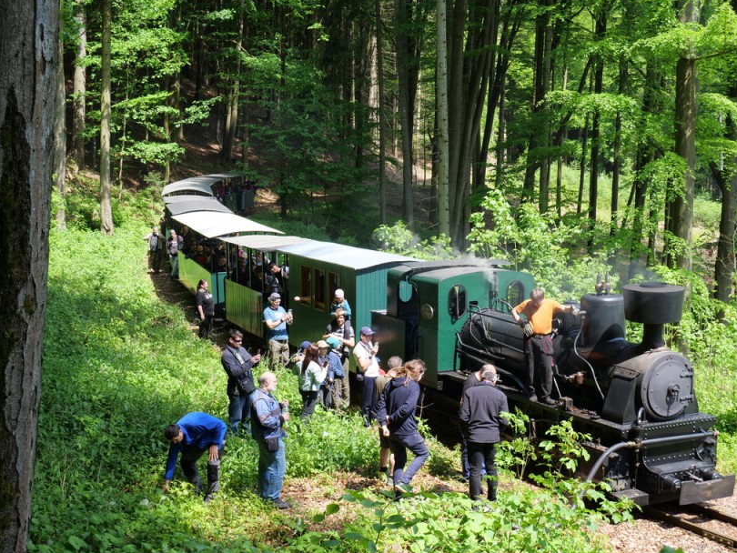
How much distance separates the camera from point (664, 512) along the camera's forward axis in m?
8.15

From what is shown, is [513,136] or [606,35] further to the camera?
[513,136]

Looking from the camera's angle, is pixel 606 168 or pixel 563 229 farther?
pixel 606 168

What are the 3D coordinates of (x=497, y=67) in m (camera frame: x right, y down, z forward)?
(5.21, -8.46, 28.65)

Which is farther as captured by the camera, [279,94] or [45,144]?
[279,94]

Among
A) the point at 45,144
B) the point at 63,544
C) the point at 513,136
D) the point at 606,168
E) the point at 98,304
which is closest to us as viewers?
the point at 45,144

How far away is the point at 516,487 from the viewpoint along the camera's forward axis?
7.93 m

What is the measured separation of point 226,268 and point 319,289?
5.43 meters

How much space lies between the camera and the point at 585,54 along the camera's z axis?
1374cm

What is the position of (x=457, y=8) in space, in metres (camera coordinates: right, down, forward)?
(2.41, -7.28, 19.21)

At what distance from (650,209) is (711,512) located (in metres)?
7.33

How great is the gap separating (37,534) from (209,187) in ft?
81.2

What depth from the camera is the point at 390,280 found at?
464 inches

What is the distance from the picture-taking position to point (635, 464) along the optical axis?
805 cm

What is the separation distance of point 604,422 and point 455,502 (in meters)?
2.52

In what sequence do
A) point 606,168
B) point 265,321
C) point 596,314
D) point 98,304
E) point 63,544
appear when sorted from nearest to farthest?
1. point 63,544
2. point 596,314
3. point 265,321
4. point 98,304
5. point 606,168

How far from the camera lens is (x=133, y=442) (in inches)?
334

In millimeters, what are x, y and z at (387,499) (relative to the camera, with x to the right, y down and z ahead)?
(147, 1752, 5619)

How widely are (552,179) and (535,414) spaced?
3984cm

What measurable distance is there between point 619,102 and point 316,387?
8054 millimetres

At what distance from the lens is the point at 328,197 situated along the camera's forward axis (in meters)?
33.6

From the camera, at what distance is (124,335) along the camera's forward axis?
44.9 feet

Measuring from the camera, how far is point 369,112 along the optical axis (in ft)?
99.3
